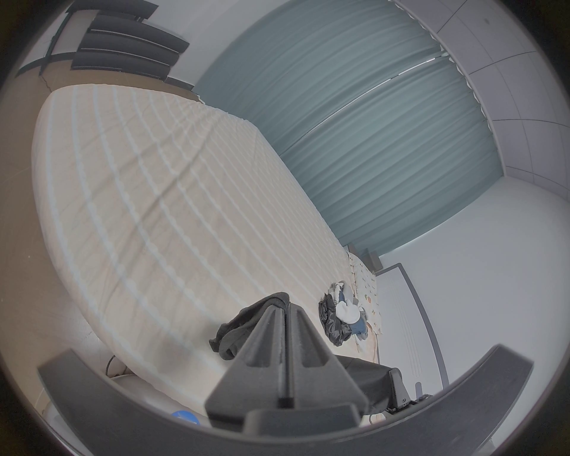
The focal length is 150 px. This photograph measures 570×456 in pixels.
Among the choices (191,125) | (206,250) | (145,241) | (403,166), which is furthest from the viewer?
(403,166)

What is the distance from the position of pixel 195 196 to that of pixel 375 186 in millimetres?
1667

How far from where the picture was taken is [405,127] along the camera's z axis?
112.9 centimetres

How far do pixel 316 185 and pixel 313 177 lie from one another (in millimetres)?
92

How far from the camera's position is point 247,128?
1.037 m

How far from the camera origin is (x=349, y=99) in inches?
46.53

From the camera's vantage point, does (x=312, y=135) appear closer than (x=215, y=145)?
No

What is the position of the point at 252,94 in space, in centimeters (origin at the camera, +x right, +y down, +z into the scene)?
(-36.7, -151.5, 138.7)

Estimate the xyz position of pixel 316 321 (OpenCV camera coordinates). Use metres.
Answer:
(0.122, 0.357, 0.530)

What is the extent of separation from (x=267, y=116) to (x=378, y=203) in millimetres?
1561

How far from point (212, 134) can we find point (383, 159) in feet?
5.106

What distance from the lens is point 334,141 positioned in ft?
4.608

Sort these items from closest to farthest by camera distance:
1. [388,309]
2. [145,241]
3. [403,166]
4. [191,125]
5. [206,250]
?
1. [145,241]
2. [206,250]
3. [191,125]
4. [388,309]
5. [403,166]

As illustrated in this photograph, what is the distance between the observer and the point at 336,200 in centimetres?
165.4

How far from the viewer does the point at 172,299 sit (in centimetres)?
22.6

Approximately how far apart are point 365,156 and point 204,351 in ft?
5.893

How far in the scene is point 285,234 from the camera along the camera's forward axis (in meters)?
0.685

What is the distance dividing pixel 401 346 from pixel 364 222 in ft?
4.232

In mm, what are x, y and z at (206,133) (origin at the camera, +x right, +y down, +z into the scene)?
(-336, -406, 556)

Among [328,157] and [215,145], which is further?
[328,157]

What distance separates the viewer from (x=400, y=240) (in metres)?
1.616

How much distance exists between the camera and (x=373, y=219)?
1619 millimetres
